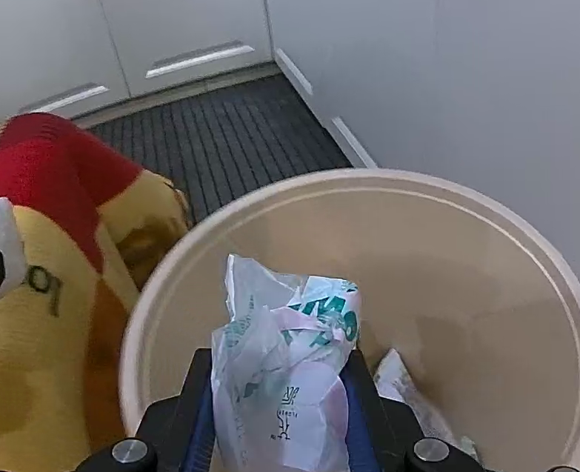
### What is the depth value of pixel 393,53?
60.7 centimetres

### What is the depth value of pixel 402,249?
34.3 centimetres

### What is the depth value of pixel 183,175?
109.6 centimetres

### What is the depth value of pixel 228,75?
138.3 centimetres

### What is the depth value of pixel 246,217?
31.0 centimetres

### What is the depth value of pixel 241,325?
11.2 centimetres

